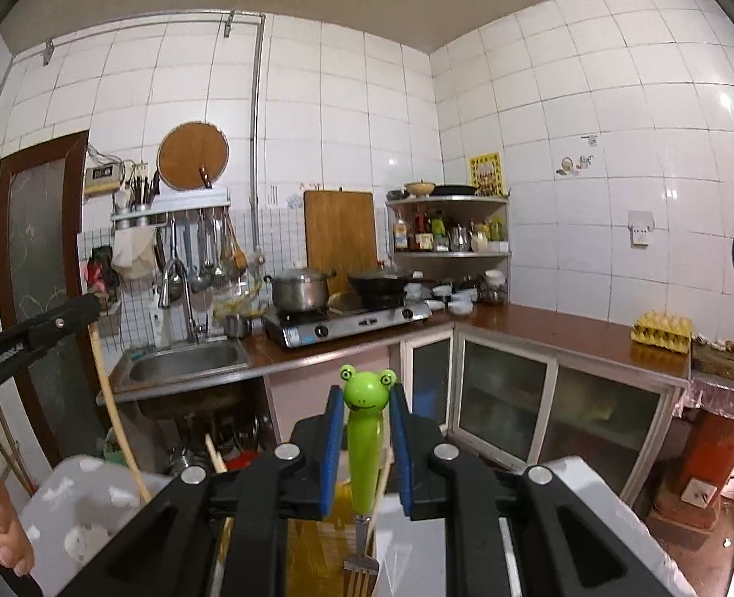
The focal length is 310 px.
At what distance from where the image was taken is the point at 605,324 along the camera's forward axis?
1.206 metres

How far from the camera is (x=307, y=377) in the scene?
1134 millimetres

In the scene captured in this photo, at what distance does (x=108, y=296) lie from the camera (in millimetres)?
1014

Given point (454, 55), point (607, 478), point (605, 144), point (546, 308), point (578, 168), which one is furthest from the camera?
point (454, 55)

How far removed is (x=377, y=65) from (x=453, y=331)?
1.840m

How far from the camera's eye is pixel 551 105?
1282mm

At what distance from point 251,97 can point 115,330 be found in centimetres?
139.3

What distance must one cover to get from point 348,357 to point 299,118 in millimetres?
1321

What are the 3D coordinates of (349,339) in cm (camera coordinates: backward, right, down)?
(-124.2, -7.2, 16.4)

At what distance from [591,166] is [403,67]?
4.905ft

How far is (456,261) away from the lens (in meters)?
2.030

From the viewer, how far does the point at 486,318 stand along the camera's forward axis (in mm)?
1483

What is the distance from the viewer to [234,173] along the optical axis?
1.380m

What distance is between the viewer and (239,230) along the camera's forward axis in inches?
56.40

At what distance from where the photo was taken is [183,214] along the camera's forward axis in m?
1.226

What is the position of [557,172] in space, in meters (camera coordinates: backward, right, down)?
(-1.380, 1.050, -0.707)

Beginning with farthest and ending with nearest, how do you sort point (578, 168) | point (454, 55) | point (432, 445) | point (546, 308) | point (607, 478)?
point (454, 55), point (546, 308), point (578, 168), point (607, 478), point (432, 445)

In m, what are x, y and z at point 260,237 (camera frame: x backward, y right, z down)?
(-1.495, -0.539, -0.310)

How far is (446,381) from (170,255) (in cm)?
148.2

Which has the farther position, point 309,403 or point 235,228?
point 235,228

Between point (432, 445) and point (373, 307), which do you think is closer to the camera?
point (432, 445)

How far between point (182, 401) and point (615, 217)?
2058 mm

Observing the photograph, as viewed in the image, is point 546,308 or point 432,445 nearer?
point 432,445
